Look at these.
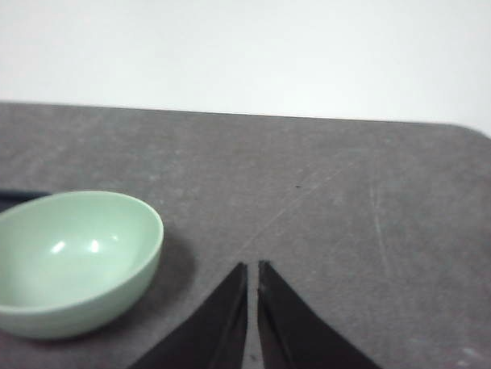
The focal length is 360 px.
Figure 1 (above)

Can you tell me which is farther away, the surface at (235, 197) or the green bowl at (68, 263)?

surface at (235, 197)

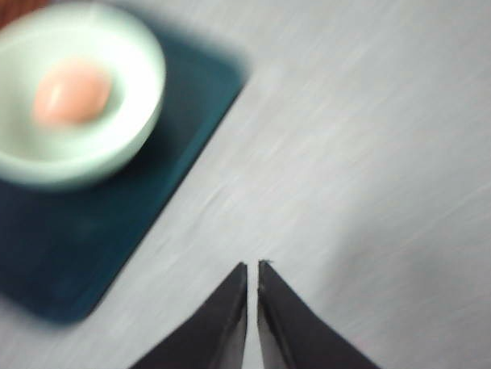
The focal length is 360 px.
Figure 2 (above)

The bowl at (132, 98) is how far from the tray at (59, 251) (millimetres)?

133

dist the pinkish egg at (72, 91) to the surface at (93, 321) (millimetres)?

178

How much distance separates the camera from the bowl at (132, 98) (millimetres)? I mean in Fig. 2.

304

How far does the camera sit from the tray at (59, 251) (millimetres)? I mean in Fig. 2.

278

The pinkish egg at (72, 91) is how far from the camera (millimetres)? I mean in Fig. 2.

297

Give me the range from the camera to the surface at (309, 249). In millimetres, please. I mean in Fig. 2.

295

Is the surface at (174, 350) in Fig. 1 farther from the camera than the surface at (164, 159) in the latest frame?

No

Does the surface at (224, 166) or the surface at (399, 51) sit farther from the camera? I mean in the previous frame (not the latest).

surface at (399, 51)

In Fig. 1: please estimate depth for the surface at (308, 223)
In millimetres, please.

397

